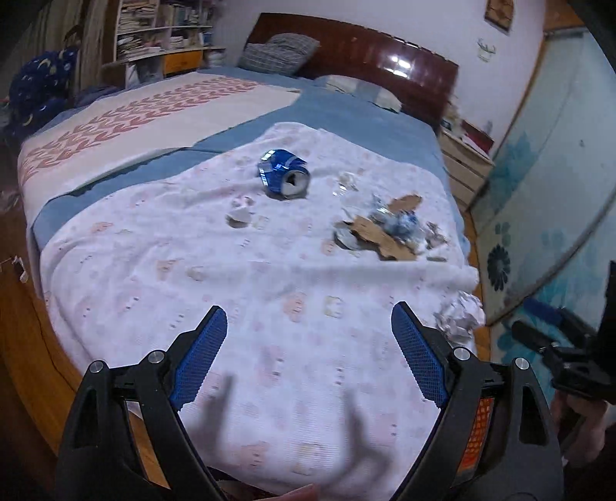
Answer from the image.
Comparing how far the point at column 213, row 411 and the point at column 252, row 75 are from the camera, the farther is the point at column 252, row 75.
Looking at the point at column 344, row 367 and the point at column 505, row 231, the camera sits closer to the point at column 344, row 367.
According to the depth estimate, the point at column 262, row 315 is 20.0 centimeters from the camera.
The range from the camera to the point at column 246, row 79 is 110.3 centimeters.
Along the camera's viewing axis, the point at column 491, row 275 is 104.1 centimeters out.
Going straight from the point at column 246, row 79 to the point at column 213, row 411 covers 149.6 centimeters.
